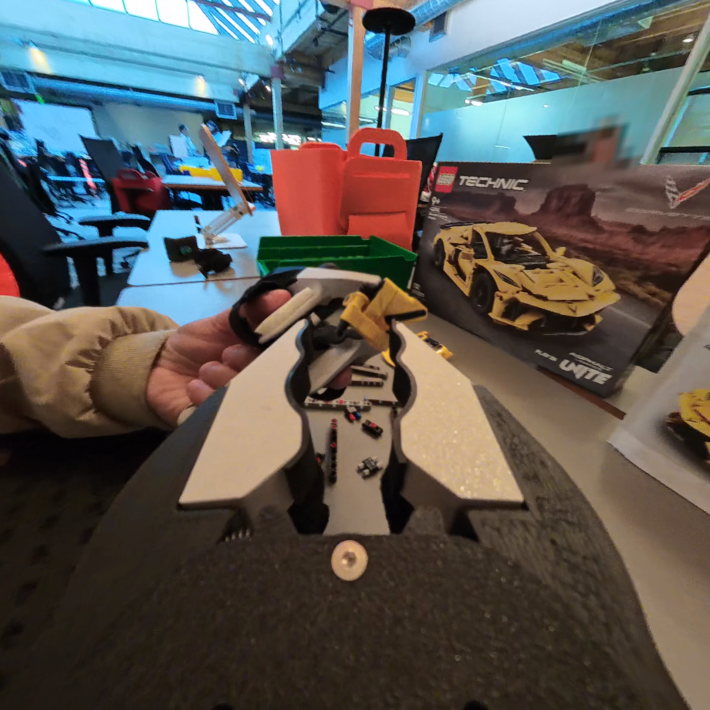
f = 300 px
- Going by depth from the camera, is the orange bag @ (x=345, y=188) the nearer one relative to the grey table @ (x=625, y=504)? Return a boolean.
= false
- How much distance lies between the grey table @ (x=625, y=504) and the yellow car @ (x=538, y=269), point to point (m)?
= 0.304
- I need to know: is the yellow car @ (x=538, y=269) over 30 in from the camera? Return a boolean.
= false
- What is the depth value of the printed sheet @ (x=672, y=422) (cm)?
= 27.7
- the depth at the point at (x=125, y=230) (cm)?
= 227.8
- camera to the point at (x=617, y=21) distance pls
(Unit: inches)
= 119.6
